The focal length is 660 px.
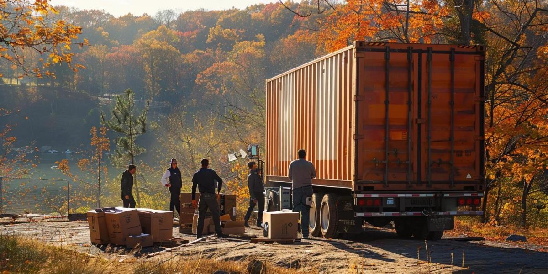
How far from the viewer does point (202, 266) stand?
8922mm

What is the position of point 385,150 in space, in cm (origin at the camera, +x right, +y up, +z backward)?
(219, -26, -1285)

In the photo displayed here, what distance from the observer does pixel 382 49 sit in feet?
42.2

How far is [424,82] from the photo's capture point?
13008mm

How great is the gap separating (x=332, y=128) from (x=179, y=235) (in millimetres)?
4752

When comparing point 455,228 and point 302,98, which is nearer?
point 302,98

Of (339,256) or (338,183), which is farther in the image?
(338,183)

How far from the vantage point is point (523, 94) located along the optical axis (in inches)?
843

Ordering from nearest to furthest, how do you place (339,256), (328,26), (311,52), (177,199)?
(339,256) → (177,199) → (328,26) → (311,52)

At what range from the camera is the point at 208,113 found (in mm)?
76125

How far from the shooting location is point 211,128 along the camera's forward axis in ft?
174

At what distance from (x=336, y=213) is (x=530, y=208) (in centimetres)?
1841

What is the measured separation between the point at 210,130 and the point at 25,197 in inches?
576

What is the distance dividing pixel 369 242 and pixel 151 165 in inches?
2681

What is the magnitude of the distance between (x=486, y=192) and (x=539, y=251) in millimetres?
11849

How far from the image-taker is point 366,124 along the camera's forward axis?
12.8m

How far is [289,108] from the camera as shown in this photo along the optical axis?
1772 cm

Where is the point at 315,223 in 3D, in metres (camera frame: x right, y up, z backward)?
(0.97, -1.99, -15.20)

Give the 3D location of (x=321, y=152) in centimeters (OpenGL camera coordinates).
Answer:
(108, -36, -1488)

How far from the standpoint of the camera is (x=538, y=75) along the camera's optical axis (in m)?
20.3

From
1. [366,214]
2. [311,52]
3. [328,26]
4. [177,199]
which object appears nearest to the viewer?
[366,214]

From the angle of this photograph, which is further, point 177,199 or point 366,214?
point 177,199

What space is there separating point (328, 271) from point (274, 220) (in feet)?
11.6
